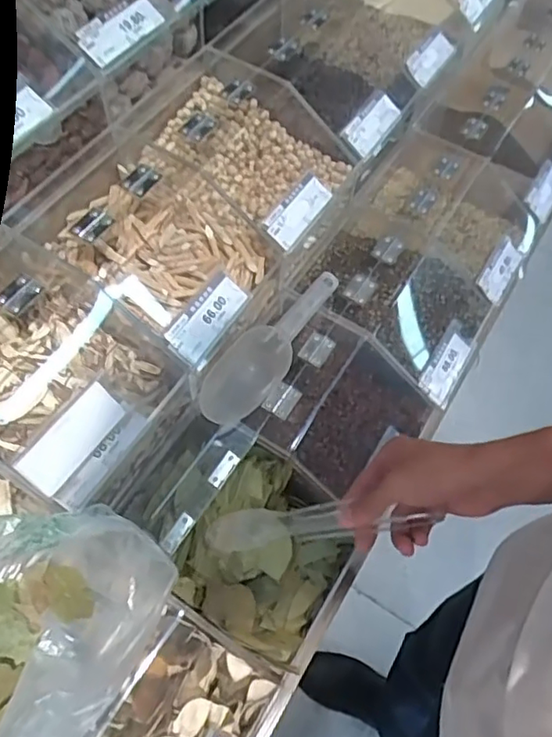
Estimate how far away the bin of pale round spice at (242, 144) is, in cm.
67.6
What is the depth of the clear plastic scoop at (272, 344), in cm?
60.6
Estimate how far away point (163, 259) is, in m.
0.557
